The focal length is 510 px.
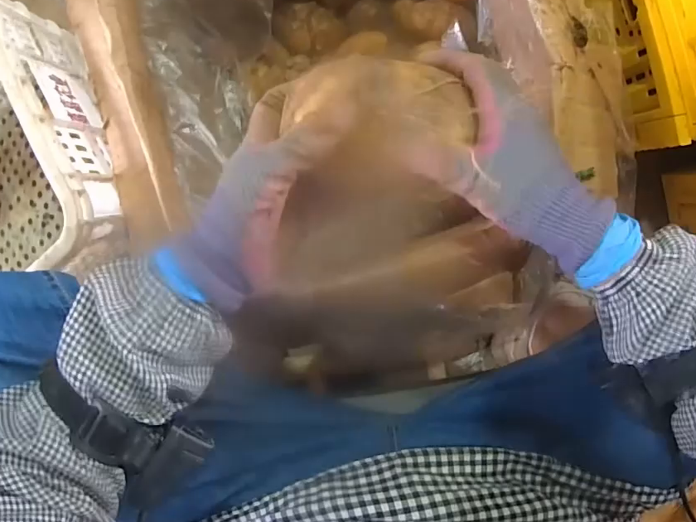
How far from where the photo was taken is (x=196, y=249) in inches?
10.79

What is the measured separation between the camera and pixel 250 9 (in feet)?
1.711

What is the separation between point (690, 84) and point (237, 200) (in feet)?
1.479

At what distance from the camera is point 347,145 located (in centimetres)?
28.9

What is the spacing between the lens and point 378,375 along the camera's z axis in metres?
0.708

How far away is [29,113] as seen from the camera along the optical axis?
389 millimetres

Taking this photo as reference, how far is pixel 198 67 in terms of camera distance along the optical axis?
0.490m

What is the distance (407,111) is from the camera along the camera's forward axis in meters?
0.268

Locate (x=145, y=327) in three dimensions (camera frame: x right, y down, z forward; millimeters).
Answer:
(-114, 41, 271)

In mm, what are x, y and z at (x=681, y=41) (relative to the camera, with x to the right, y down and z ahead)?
(343, -211, 404)

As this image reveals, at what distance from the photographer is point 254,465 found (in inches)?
15.09

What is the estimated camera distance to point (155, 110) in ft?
1.454

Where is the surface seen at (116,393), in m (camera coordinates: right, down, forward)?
(-0.134, 0.082, 0.270)
